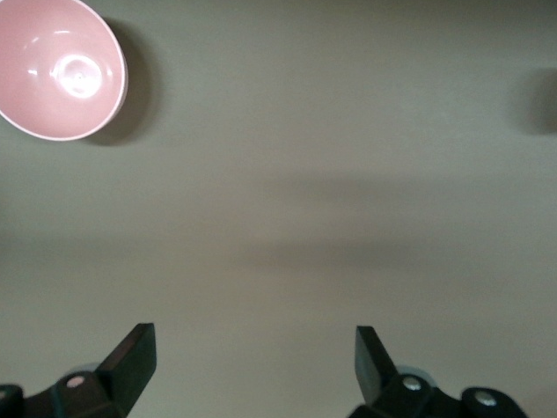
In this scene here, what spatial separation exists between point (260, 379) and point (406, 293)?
0.239m

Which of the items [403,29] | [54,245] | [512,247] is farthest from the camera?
[512,247]

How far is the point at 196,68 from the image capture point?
38.3 centimetres

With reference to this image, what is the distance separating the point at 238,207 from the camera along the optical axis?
420 mm

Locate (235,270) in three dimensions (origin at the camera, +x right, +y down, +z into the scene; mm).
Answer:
(-55, 79, 439)

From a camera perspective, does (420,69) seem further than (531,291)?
No

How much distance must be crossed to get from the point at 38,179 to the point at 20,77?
11.2 cm

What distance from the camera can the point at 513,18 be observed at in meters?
0.396

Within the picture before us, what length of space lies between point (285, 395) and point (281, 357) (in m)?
0.064

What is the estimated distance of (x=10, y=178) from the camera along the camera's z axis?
0.396 metres

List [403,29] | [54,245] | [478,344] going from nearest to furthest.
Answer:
[403,29]
[54,245]
[478,344]

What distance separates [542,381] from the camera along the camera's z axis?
1.697ft

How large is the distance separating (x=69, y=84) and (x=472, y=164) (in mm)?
486

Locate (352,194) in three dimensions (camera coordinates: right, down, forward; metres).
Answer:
(0.093, -0.019, 0.427)

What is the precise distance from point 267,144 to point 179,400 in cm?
37.8

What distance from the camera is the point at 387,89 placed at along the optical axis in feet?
1.322

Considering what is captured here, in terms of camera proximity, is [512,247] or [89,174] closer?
[89,174]

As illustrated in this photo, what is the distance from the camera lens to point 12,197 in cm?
40.1

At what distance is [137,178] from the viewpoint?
0.405 metres

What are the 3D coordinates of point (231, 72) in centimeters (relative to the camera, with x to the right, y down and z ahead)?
(-5.3, -15.5, 38.7)

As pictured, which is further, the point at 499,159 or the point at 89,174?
the point at 499,159

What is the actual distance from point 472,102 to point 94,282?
0.522 meters

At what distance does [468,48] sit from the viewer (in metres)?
0.400
